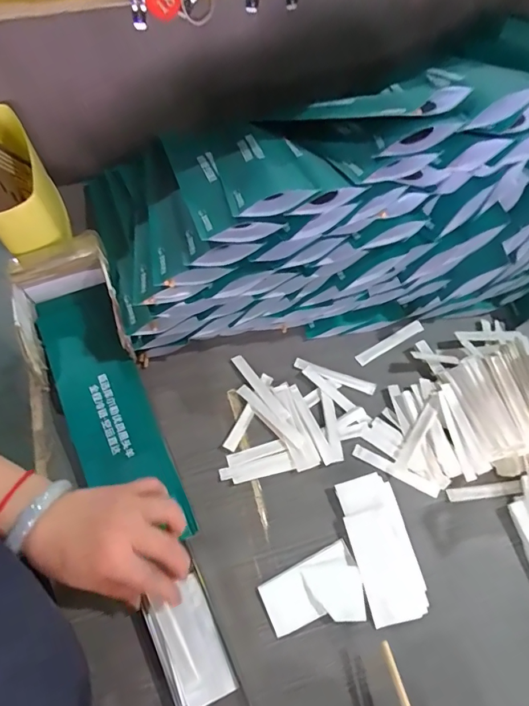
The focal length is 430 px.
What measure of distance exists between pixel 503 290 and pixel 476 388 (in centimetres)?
13.0

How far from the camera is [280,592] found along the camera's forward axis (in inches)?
15.58

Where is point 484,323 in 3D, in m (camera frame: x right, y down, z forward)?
(0.258, -0.034, 0.509)

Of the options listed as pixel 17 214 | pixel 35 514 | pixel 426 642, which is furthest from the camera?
pixel 17 214

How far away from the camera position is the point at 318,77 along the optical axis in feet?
1.763

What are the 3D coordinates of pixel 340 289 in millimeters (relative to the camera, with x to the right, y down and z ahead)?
(76, -63, 432)

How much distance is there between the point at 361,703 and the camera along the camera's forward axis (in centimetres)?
36.6

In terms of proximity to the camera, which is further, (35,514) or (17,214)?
(17,214)

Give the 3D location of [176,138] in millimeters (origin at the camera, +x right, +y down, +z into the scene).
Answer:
(-115, -283, 573)

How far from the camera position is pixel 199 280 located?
15.62 inches

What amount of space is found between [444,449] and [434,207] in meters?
0.239

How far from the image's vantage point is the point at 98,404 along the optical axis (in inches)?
17.61

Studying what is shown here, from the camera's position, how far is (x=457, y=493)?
0.437 meters

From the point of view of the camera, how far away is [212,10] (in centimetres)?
43.9

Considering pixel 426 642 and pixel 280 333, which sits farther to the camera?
pixel 280 333

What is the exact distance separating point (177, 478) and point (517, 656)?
0.343 meters

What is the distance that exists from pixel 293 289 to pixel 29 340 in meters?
0.277

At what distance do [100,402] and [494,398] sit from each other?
1.312ft

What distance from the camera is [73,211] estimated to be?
0.608 meters

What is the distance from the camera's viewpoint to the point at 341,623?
384mm

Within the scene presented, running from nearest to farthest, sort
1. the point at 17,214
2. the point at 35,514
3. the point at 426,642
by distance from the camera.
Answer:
1. the point at 35,514
2. the point at 426,642
3. the point at 17,214

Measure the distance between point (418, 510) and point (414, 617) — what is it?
9.4 cm

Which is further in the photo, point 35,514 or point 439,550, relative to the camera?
point 439,550
